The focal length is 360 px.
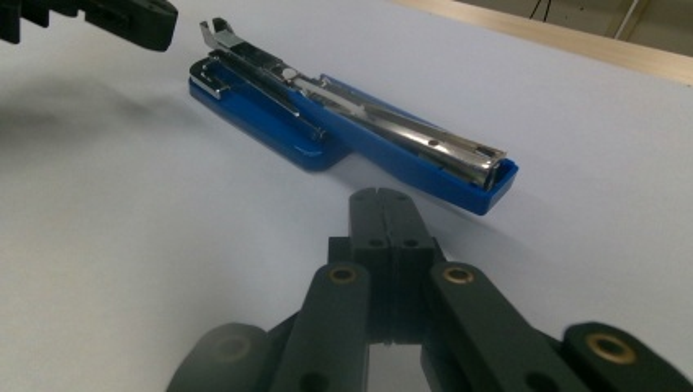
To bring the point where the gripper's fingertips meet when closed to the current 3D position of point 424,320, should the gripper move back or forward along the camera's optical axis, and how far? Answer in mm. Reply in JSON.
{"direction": "back", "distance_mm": 38}

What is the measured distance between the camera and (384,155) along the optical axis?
0.505 ft

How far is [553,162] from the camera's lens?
0.186 meters

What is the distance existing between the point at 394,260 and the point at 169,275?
0.369ft

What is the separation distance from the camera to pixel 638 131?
0.657 ft

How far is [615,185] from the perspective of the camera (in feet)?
0.568

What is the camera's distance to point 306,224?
163 mm

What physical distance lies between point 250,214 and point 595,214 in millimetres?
159

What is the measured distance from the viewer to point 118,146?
0.206 m

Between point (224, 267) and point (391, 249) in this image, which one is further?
point (224, 267)

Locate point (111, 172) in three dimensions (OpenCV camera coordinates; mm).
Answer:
(-127, -12, 191)

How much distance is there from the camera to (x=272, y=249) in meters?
0.154

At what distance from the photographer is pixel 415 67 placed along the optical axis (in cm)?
25.7

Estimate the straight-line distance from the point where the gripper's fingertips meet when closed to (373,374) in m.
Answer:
0.054

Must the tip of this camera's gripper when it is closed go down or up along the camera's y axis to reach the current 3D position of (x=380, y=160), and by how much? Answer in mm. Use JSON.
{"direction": "up", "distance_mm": 22}

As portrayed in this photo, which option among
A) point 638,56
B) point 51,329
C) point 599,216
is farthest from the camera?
point 638,56

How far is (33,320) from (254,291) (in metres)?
0.084

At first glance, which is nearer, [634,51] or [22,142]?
[22,142]

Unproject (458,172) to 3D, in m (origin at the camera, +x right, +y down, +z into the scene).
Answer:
(0.042, -0.009, 0.133)

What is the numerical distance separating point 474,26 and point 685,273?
0.241 m

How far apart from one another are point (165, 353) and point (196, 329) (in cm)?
1.2

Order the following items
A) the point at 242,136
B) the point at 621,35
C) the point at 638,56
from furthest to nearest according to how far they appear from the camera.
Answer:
1. the point at 621,35
2. the point at 638,56
3. the point at 242,136

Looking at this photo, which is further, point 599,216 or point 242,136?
point 242,136

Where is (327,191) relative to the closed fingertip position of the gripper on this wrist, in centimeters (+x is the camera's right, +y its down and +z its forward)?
(-1.8, -0.8, 6.4)

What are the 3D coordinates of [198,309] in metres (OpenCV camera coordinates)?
(-0.057, 0.044, 0.136)

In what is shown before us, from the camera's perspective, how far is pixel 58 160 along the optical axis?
0.199 metres

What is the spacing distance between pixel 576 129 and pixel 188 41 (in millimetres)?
300
